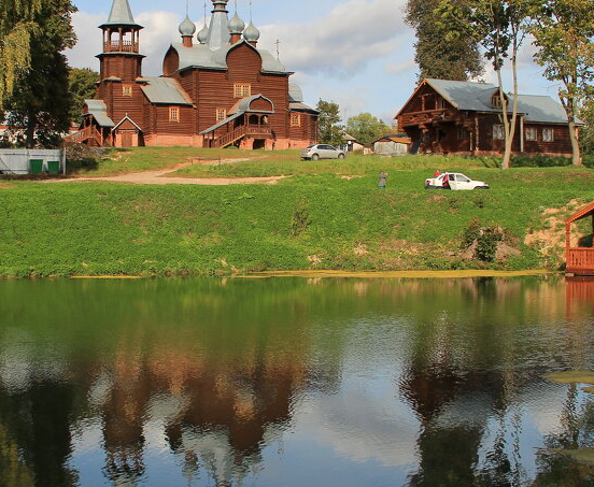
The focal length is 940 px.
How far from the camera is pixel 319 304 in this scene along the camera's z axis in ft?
106

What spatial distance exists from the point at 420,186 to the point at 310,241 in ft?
33.9

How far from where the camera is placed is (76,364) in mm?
22101

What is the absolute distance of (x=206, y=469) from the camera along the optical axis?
14.5m

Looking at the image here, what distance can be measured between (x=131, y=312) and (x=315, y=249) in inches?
614

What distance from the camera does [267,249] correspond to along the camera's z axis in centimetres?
4441

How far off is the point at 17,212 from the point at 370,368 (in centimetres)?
2824

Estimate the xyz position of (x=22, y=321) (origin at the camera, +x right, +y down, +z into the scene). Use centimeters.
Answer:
(-823, 235, 2868)

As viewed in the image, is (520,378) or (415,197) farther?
(415,197)

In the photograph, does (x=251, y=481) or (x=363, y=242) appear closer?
(x=251, y=481)

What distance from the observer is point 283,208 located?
47171 millimetres

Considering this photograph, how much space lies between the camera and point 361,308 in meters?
31.5

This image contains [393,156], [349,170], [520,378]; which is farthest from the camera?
[393,156]

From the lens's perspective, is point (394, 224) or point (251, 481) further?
point (394, 224)

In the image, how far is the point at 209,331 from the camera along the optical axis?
26.6m

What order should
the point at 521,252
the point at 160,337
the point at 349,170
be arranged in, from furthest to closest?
the point at 349,170 → the point at 521,252 → the point at 160,337

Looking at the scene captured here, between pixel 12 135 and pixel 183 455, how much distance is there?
68.0 meters

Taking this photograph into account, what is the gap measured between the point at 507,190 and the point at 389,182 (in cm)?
739

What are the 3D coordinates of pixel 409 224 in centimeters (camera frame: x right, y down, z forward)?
(562, -97, 4672)

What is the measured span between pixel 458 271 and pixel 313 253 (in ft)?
22.8

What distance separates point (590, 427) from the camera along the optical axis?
1604 centimetres

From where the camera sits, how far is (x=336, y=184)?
5020 centimetres

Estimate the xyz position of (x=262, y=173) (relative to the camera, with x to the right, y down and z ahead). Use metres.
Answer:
(-2.13, -4.29, 57.62)
